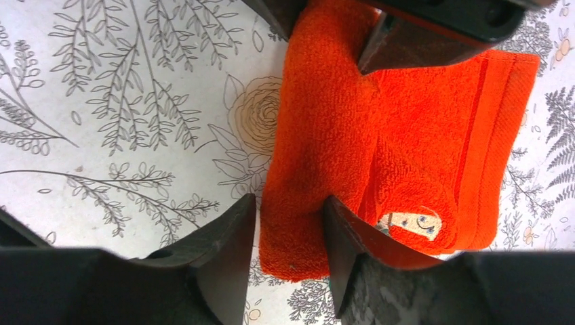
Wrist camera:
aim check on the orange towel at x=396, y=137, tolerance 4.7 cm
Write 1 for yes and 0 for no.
0

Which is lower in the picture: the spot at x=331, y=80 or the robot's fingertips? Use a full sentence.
In the picture, the robot's fingertips appear lower than the spot at x=331, y=80.

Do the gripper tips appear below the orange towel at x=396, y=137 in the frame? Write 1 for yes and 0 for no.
1.

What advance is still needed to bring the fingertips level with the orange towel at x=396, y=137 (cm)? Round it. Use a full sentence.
The fingertips would come level with the orange towel at x=396, y=137 after a forward move of 3 cm.

